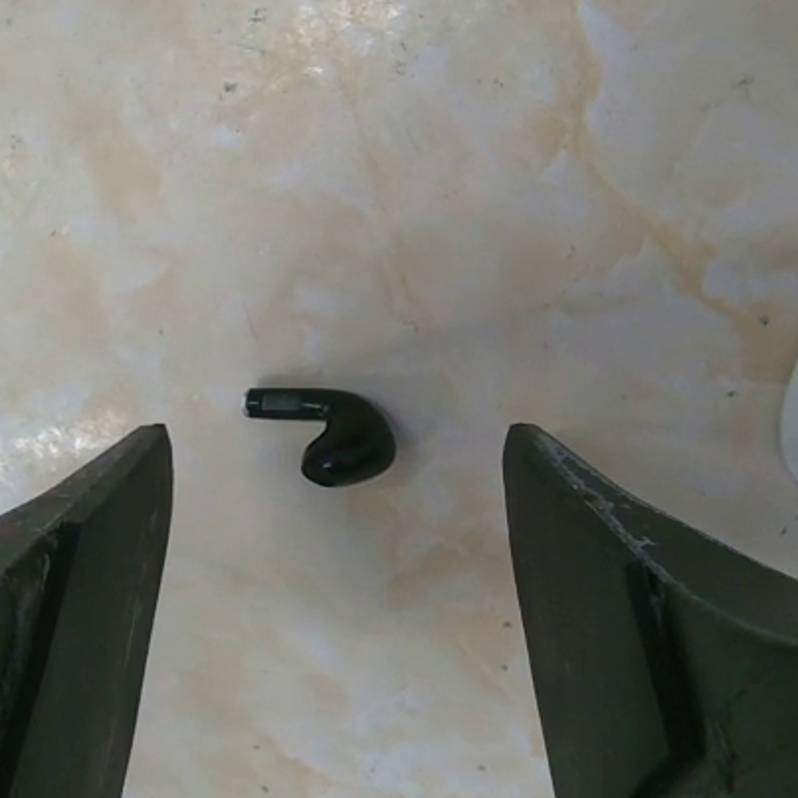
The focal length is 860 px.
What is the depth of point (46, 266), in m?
0.178
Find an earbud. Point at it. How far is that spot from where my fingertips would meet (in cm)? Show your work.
Where the fingertips would meet: at (338, 447), depth ≈ 14.9 cm
Earbud: at (351, 452), depth ≈ 16.5 cm
Forward = object depth - fingertip depth = 16.5 - 14.9 = 1.6 cm
Right of the fingertips ≈ 0.2 cm
Down from the fingertips ≈ 0.3 cm
Straight-line distance = sqrt(forward^2 + right^2 + down^2) = sqrt(1.6^2 + 0.2^2 + 0.3^2) = 1.6 cm
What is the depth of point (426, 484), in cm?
16.9
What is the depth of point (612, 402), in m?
0.153
